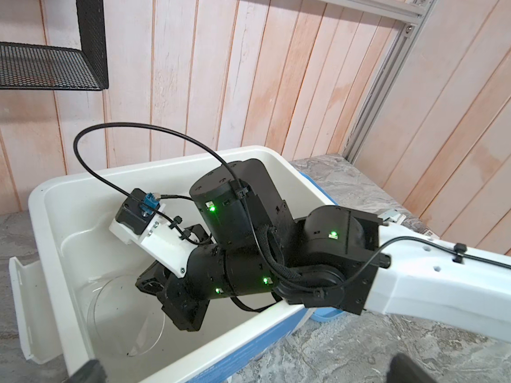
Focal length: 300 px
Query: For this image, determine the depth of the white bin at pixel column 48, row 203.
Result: approx. 0.303 m
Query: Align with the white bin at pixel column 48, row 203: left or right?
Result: left
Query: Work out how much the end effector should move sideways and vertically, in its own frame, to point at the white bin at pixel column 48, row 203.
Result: 0.196 m to the left, 0.050 m down
